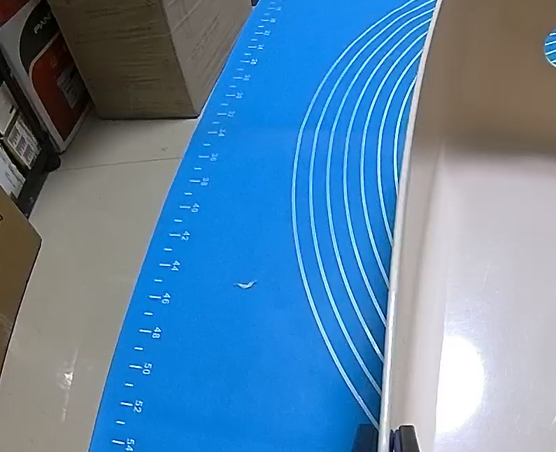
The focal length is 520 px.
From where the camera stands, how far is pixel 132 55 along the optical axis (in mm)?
939

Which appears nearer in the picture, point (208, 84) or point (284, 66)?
point (284, 66)

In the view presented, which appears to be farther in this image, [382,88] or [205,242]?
[382,88]

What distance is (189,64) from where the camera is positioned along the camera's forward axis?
3.154 feet

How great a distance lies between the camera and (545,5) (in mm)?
225

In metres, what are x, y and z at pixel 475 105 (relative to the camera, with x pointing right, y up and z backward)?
(0.109, 0.072, -0.276)

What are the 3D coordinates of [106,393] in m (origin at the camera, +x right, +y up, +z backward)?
(-0.090, -0.080, -0.246)

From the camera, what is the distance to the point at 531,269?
245mm

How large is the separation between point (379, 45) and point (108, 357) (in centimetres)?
61.3

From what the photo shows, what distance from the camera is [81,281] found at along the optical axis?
858 millimetres

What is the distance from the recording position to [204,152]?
0.332m

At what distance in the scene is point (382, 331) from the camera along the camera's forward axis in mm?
241

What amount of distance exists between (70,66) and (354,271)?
96.7 centimetres

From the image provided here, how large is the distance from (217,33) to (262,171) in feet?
2.702

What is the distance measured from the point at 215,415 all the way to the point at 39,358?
26.76 inches

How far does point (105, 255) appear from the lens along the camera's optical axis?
881 mm

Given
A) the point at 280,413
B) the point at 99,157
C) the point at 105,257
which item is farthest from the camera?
the point at 99,157

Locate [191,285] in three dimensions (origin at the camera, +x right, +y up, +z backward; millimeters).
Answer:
(-46, -30, -274)

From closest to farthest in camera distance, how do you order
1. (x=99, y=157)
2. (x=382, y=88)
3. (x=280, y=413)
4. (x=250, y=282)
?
(x=280, y=413), (x=250, y=282), (x=382, y=88), (x=99, y=157)

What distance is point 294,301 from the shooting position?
0.258 m

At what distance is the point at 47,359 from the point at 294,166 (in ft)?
2.160

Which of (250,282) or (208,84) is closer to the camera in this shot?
(250,282)

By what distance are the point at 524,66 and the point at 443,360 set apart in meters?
0.165
